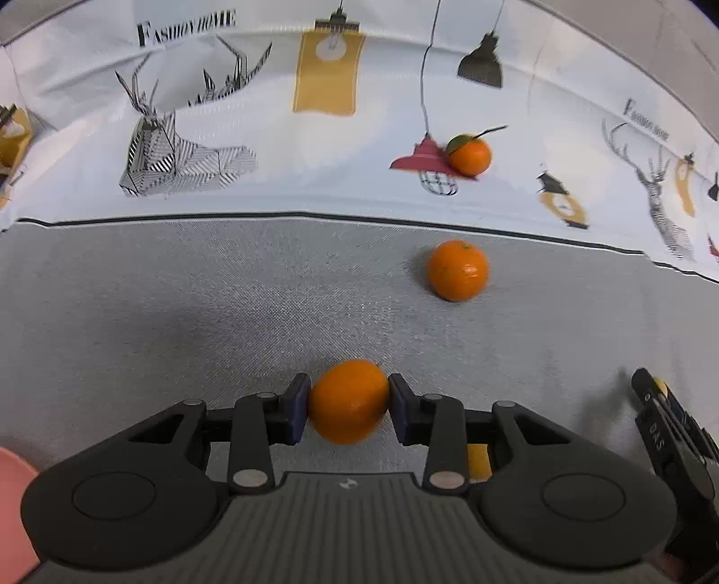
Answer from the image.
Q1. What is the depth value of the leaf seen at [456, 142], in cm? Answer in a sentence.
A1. Relative to the camera, the leaf seen at [456, 142] sits at a depth of 25.6 centimeters.

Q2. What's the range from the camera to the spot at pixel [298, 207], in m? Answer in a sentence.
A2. The spot at pixel [298, 207] sits 0.232 meters from the camera.

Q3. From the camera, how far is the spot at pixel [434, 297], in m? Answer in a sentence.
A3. From where the picture was taken, the spot at pixel [434, 297] is about 0.209 meters away.

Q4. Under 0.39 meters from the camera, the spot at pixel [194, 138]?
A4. yep

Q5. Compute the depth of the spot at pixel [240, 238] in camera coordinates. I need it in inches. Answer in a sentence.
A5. The depth of the spot at pixel [240, 238] is 8.5 inches.

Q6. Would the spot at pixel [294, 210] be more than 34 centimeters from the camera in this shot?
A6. nope

